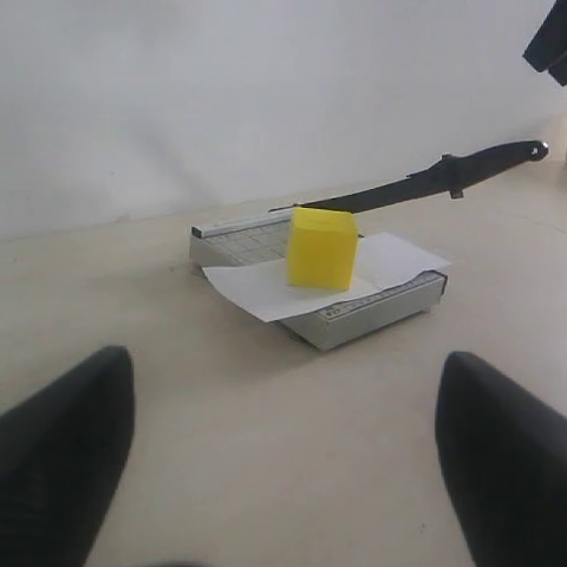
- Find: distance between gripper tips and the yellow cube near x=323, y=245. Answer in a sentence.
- The separation between the fingertips and the yellow cube near x=323, y=245 measures 41.8 cm.
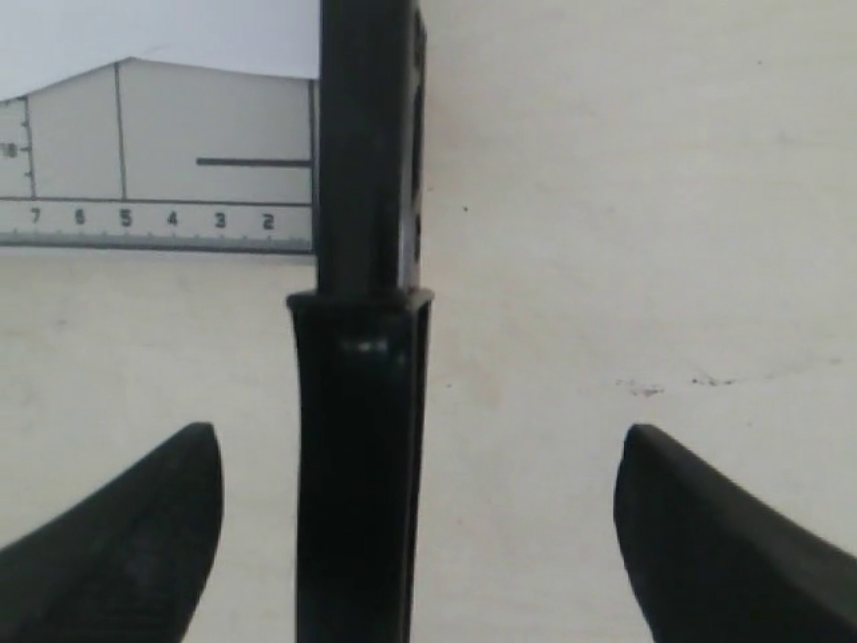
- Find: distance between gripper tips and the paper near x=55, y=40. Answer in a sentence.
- The separation between the fingertips and the paper near x=55, y=40 measures 11.3 cm.
